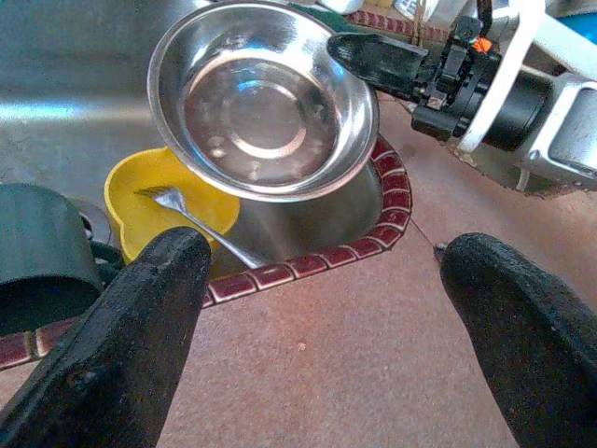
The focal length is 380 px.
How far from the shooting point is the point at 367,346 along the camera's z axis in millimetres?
166

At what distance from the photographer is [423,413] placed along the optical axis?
0.155 m

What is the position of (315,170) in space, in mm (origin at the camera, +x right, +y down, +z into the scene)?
(8, -33, 251)

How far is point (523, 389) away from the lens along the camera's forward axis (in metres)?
0.070

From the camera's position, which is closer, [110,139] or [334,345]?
[334,345]

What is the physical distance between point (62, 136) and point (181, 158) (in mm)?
238

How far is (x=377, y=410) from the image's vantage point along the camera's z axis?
0.487ft

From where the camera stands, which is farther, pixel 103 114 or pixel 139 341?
pixel 103 114

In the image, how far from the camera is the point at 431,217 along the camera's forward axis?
0.247 meters

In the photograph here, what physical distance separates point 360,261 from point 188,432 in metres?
0.112

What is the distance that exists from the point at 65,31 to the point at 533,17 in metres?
0.355

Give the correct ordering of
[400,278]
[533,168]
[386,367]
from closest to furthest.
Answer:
1. [386,367]
2. [400,278]
3. [533,168]

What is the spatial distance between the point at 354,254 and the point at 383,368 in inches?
2.35

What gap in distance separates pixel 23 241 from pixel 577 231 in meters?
0.411

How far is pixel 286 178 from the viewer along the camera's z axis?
24.4 cm

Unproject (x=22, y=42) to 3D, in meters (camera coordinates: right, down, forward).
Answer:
(-0.237, -0.150, 0.317)

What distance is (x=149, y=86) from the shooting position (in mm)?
207

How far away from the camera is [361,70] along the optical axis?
23.9 centimetres

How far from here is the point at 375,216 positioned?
0.247m

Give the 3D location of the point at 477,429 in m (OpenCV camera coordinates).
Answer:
(0.074, 0.089, 0.159)

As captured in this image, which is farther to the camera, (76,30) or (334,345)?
(76,30)

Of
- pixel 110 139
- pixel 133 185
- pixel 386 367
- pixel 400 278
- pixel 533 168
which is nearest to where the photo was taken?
pixel 386 367

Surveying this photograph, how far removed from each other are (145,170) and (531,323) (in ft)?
1.004
